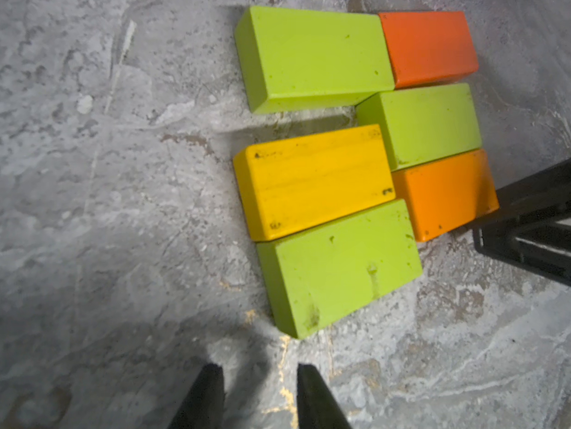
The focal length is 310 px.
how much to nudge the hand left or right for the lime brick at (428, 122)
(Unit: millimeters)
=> Just about 68 millimeters right.
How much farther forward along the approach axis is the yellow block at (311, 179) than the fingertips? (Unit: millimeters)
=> Still 32 millimeters.
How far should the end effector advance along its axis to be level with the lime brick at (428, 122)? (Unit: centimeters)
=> Close to 6.5 centimeters.
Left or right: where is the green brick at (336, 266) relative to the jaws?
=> That's right.
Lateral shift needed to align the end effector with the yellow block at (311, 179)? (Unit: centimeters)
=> 1.7 centimeters right to line up with the yellow block at (311, 179).
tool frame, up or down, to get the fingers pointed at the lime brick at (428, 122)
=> In the gripper's own frame, the vertical direction toward the lime brick at (428, 122) is up.
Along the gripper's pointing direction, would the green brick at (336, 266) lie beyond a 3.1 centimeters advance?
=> nope
